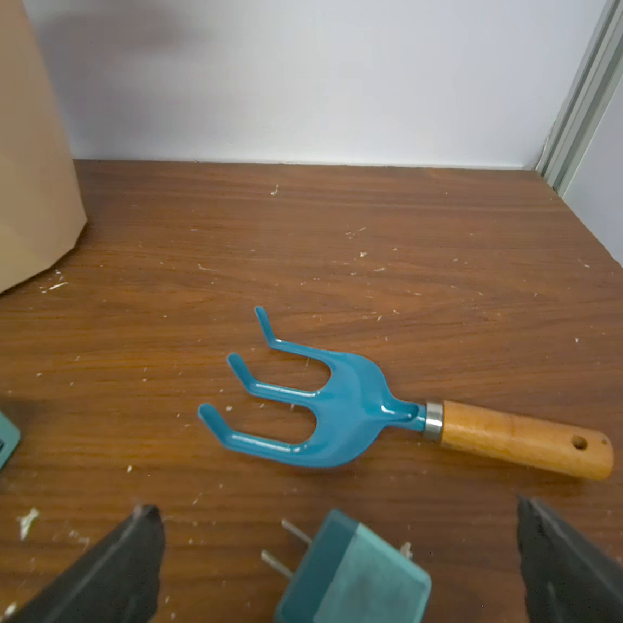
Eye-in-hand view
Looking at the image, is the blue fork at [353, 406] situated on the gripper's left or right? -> right
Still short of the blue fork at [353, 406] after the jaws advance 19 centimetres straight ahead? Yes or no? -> no
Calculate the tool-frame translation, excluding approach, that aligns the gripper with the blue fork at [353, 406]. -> right by 1.4 centimetres, then down by 4.0 centimetres
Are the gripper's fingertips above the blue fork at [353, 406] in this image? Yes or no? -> no
